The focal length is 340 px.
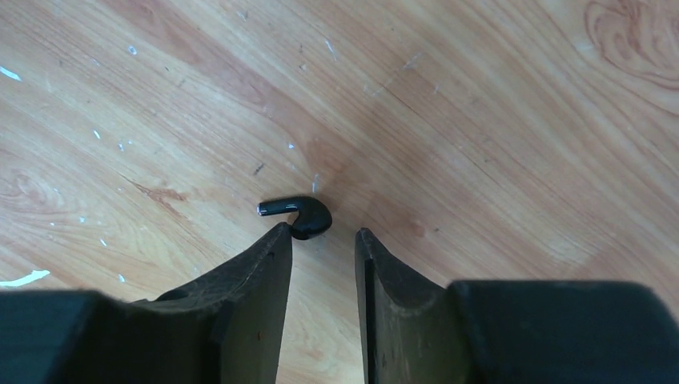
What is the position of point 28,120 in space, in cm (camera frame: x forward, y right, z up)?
(14.3, -13.0, 2.9)

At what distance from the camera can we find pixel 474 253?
5.95 inches

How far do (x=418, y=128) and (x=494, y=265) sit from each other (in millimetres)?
72

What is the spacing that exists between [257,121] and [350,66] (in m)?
0.04

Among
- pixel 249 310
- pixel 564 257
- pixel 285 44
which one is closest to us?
pixel 249 310

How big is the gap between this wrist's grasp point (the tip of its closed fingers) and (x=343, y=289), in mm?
34

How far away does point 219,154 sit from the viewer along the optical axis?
143 millimetres

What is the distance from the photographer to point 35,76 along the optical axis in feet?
0.45

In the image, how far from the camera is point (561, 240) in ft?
0.48

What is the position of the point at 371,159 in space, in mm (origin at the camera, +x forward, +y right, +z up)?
(138, 14, 12)

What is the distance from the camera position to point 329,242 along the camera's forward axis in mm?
155

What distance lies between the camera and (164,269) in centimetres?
16.8

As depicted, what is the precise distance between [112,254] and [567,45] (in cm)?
21.2

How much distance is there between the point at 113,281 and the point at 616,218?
0.23 meters

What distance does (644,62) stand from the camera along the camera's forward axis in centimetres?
11.7

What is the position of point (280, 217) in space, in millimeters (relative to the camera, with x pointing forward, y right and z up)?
(152, -24, -12)

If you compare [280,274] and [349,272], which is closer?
[280,274]

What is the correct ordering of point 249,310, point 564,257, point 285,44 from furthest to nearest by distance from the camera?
point 564,257
point 285,44
point 249,310

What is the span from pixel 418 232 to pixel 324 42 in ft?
0.28

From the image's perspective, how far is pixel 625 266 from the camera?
0.15 metres

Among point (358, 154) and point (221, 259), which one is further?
point (221, 259)

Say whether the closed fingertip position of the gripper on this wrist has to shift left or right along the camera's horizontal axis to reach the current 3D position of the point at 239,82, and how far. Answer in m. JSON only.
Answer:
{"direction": "left", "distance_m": 0.031}

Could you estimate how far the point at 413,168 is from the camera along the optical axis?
0.14 metres

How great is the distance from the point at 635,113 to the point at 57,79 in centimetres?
22.1

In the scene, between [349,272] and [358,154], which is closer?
[358,154]

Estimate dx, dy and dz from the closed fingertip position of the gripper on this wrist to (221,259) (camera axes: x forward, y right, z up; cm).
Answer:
(1.4, -4.9, -1.5)

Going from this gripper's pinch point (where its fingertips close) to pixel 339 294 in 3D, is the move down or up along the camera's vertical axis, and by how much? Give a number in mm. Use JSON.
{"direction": "down", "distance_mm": 32}
